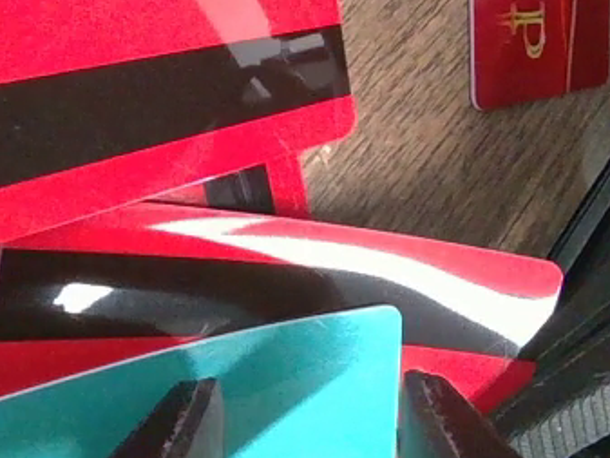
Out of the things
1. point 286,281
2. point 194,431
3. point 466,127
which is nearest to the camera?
point 194,431

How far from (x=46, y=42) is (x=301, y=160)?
4.4 cm

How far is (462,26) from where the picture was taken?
0.129m

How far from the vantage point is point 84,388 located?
0.292 ft

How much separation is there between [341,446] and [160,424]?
4.3 centimetres

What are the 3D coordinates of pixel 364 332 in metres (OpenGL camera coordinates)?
(0.009, -0.016, -0.110)

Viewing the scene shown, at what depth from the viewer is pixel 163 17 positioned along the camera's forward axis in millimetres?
87

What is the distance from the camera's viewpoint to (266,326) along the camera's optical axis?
102 mm

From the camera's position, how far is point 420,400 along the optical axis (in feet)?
0.284

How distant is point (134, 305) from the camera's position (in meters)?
0.092

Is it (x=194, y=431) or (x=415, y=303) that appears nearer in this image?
(x=194, y=431)

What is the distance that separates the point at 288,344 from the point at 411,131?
45 mm

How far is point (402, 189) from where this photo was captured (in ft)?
0.415

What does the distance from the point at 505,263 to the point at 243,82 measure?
54 millimetres

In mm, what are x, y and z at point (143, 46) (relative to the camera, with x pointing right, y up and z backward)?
(-20, 22, -86)

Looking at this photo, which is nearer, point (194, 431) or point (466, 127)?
point (194, 431)

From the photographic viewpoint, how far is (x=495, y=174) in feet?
0.475

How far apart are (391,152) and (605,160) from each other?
0.079 meters

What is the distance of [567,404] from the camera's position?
11.2cm

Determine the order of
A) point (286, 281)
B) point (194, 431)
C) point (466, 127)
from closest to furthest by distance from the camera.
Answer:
point (194, 431) < point (286, 281) < point (466, 127)

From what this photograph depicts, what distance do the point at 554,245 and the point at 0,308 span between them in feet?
0.412

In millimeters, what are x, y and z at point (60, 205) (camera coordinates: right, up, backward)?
(-28, 3, -83)
